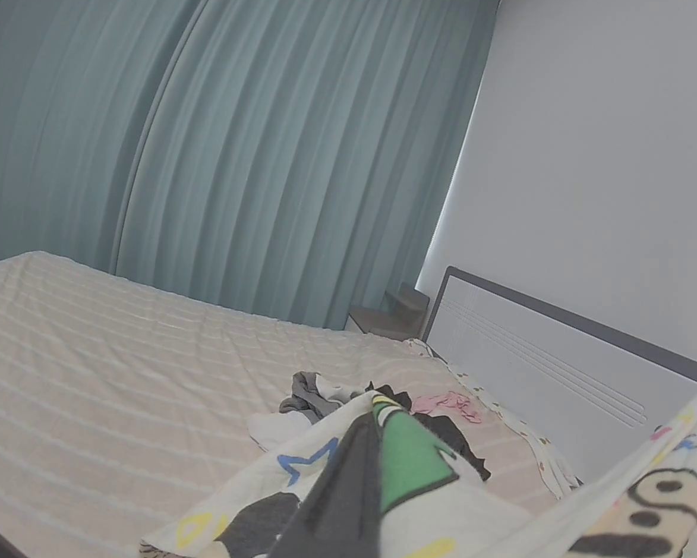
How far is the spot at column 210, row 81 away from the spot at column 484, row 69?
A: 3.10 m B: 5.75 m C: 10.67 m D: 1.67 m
D: 1.67 m
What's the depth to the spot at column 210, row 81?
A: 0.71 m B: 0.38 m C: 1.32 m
C: 1.32 m
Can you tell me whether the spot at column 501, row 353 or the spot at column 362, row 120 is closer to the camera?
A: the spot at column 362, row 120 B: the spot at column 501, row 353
B: the spot at column 501, row 353
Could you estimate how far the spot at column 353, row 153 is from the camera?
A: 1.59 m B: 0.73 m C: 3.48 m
A: 1.59 m
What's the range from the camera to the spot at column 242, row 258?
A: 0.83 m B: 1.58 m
B: 1.58 m
